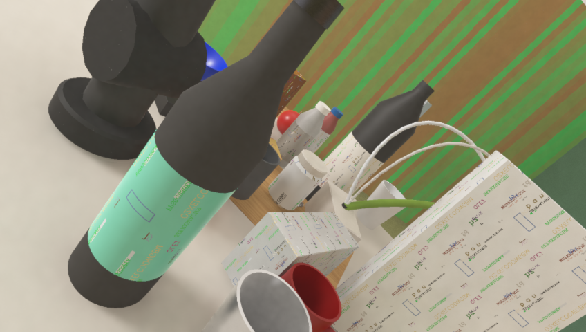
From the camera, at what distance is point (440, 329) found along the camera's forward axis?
18.18 inches

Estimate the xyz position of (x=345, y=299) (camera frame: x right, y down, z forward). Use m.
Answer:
(0.069, 0.175, 0.490)

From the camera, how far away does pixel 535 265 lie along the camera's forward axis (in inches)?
16.32

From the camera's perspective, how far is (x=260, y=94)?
0.251 m

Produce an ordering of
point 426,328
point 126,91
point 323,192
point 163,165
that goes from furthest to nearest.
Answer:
1. point 323,192
2. point 426,328
3. point 126,91
4. point 163,165

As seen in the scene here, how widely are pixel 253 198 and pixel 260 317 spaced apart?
0.926 ft

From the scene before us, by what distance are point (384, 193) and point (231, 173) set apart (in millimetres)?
617

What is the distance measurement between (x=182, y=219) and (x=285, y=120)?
2.145ft

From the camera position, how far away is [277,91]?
258 millimetres

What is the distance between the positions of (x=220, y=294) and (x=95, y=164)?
0.208m

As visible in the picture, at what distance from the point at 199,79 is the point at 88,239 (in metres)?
0.237

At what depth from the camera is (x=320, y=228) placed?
472 millimetres

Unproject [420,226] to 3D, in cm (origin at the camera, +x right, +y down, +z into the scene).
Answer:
(15.8, 7.5, 46.3)

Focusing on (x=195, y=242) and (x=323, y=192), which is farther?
(x=323, y=192)

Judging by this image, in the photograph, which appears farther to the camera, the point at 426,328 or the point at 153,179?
the point at 426,328

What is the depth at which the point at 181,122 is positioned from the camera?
252 millimetres

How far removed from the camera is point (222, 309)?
0.302 m

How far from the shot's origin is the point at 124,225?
0.282 meters

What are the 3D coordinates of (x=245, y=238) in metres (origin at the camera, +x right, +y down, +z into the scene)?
(-0.055, 0.083, 0.432)

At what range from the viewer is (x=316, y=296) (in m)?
0.418

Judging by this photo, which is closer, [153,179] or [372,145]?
[153,179]

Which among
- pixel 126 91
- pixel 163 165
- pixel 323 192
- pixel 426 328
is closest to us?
pixel 163 165

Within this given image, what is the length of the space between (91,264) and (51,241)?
59mm
